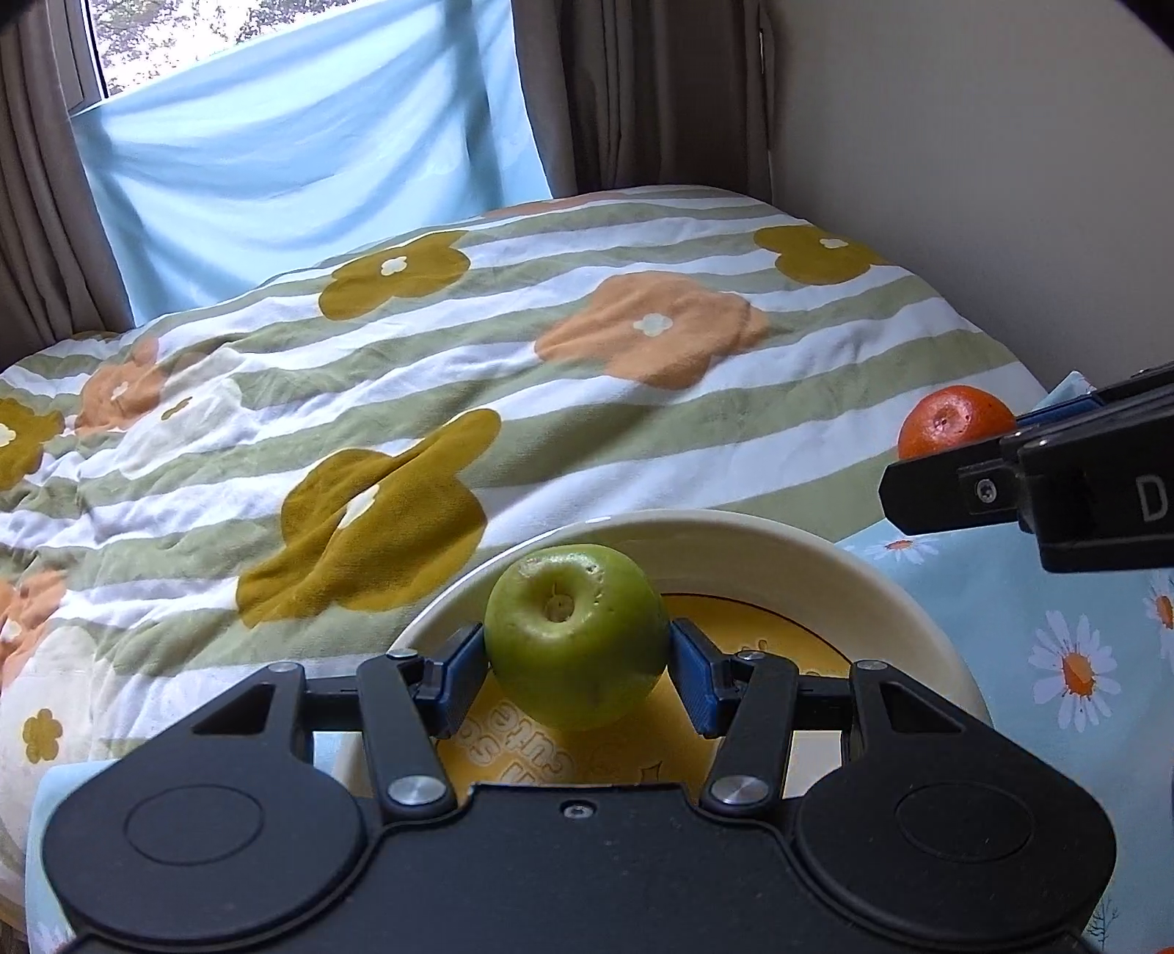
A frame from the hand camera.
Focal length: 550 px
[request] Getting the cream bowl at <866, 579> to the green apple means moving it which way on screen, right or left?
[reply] left
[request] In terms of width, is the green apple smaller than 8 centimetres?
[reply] Yes.
